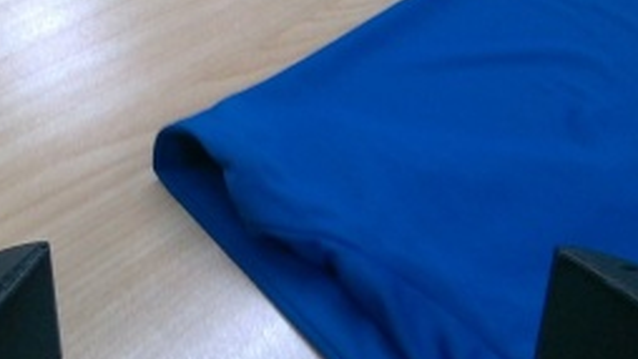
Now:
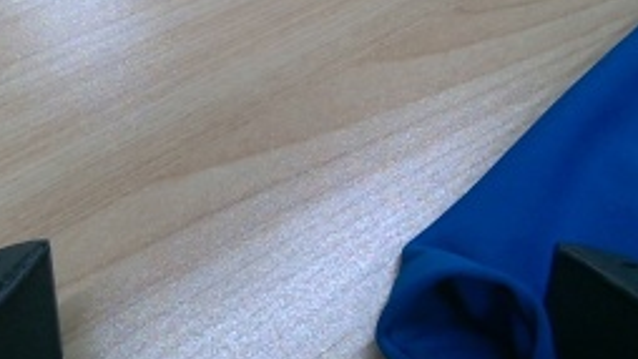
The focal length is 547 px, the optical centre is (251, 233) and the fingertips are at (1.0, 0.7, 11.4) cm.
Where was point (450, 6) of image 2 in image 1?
[255, 45]
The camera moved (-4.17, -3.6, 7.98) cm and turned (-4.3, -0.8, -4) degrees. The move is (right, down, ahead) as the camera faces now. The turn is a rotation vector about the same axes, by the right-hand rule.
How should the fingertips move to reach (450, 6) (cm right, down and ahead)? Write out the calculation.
Same point in image 1: (255, 45)
Lens distortion: small
With the camera's turn undone = (255, 45) rotated by (4.3, 0.8, 4) degrees = (278, -1)
Disparity in x = 278 - 450 = -172 px
Pixels from centre = 278 - 251 = 27 px
Depth = (focal length * move right - pixels from centre * move ahead) / disparity = (547 * (-4.17) - 27 * 7.98) / (-172) = (-2280.99 - 215.46) / (-172) = -2496.45 / (-172) = 14.5 cm
Right of the camera = (x - centre x) * depth / focal length = (450 - 251) * 14.5 / 547 = 5.3 cm
Down from the camera = (y - centre y) * depth / focal length = (6 - 233) * 14.5 / 547 = -6.0 cm
From the fingertips = (right, down, depth) - fingertips = (5.3, -6.0, 14.5) - (1.0, 0.7, 11.4) = (4.3, -6.7, 3.1) cm
Would closing now pinch that exact spot? no
